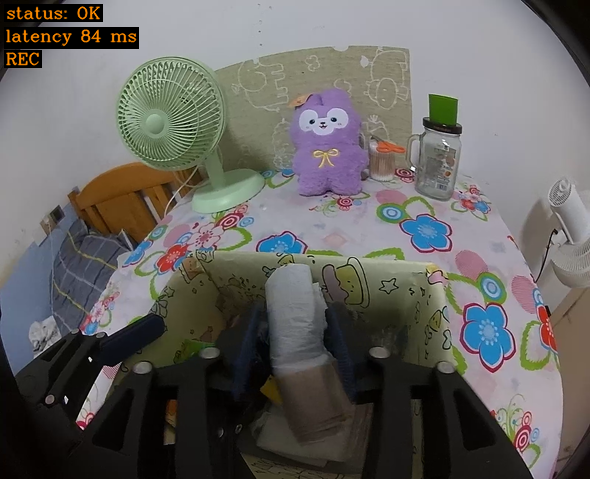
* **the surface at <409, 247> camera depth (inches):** 10.9
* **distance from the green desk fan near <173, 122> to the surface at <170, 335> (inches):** 11.9
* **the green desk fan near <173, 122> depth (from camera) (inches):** 10.6
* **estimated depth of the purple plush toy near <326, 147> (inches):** 14.1
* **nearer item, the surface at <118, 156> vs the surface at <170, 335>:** surface at <170, 335>
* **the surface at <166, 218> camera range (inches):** 18.2
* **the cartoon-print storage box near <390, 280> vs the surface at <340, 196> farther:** surface at <340, 196>
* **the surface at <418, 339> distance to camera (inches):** 4.9
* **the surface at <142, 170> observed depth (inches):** 22.7
